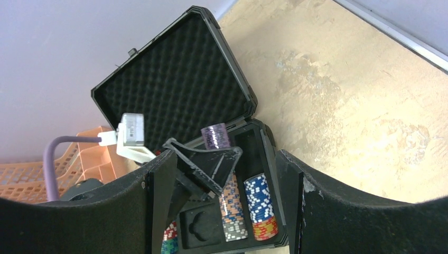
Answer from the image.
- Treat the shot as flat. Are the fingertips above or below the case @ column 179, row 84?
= below
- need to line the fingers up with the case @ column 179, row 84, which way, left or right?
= left
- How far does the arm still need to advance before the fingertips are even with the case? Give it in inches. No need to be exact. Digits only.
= 11
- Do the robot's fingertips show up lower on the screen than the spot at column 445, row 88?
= yes
